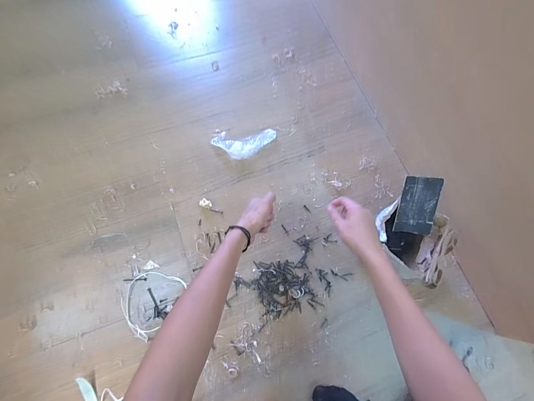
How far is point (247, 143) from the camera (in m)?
0.589
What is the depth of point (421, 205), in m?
0.464
